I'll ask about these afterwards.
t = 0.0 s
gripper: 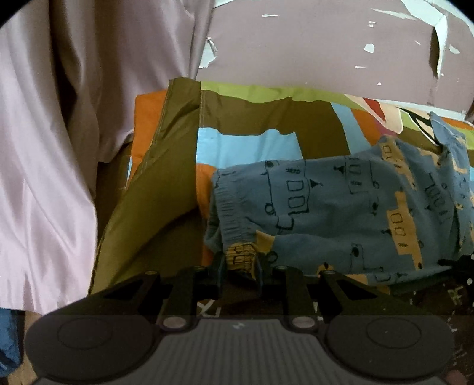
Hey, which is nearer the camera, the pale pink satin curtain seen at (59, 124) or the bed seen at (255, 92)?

The pale pink satin curtain is nearer.

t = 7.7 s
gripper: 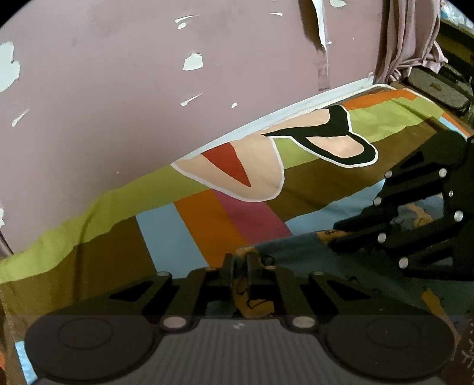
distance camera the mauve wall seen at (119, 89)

The camera is 19.4 centimeters from the mauve wall seen at (119, 89).

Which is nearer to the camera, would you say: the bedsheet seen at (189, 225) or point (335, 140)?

the bedsheet seen at (189, 225)

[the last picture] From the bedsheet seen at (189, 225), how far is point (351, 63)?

Approximately 52.0 centimeters.

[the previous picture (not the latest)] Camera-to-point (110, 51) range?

Somewhere near 23.9 centimeters.

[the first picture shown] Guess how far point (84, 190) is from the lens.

17.1 centimeters from the camera.

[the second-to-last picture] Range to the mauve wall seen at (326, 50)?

It's about 31.7 centimeters away.

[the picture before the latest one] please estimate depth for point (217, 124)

Point (217, 124) sits about 27.5 centimeters away.

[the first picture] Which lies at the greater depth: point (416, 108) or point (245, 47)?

My answer is point (416, 108).

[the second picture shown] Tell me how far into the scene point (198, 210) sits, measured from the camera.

I'd estimate 20.7 centimeters.

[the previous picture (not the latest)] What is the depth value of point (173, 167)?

About 23.1 centimeters.

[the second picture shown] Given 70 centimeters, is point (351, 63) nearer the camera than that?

yep

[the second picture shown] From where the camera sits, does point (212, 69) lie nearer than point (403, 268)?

nope

